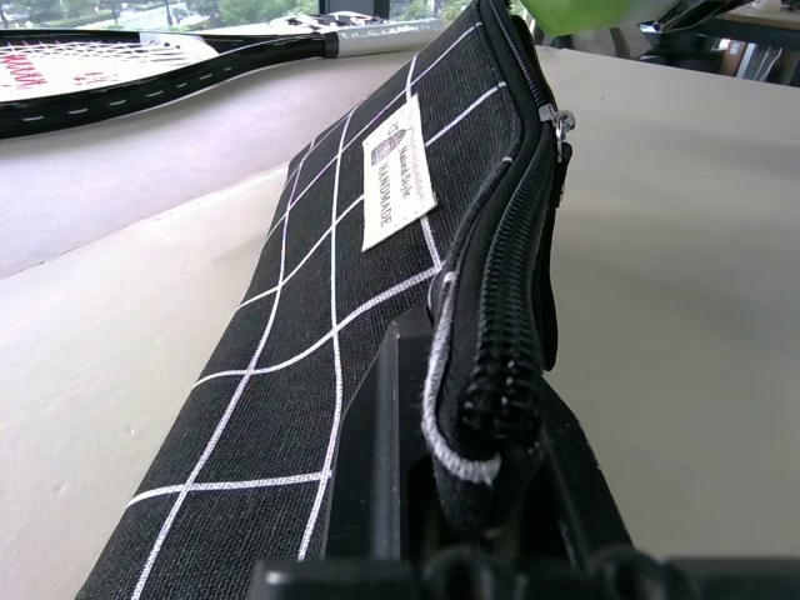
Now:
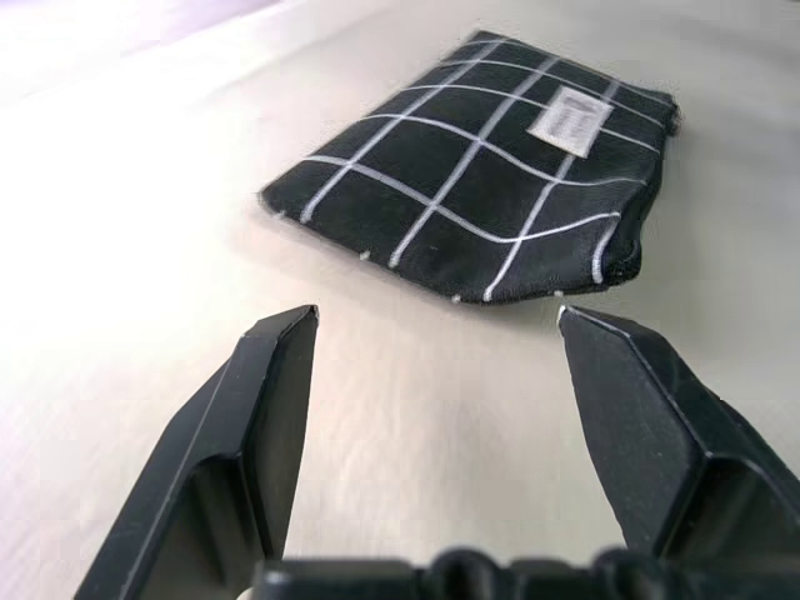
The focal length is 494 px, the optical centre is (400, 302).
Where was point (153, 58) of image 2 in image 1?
[205, 204]
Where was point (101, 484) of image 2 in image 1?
out of view
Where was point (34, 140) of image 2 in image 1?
[60, 299]
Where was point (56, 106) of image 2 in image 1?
[95, 260]
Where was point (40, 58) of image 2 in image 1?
[98, 208]
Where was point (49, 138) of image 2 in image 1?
[76, 296]
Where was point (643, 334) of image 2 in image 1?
on the gripper
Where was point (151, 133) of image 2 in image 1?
[183, 289]
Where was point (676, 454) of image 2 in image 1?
on the gripper
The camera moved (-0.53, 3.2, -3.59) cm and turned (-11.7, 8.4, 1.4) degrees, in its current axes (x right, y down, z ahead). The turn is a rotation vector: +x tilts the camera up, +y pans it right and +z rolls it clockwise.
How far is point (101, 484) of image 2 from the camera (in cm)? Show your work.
Same point in image 1: out of view, so can't triangulate
Estimated depth ≈ 11.3 cm
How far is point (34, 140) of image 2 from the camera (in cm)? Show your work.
Same point in image 1: (60, 299)
Lens distortion: too large to triangulate
Estimated depth ≈ 18.9 cm
